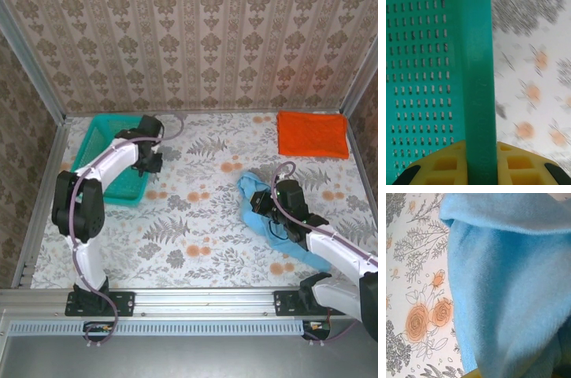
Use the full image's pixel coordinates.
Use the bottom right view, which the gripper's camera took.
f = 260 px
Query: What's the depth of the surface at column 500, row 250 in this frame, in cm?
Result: About 8.4 cm.
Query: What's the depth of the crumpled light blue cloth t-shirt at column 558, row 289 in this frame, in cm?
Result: About 6.6 cm.
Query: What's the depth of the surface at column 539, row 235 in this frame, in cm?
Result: About 8.0 cm.
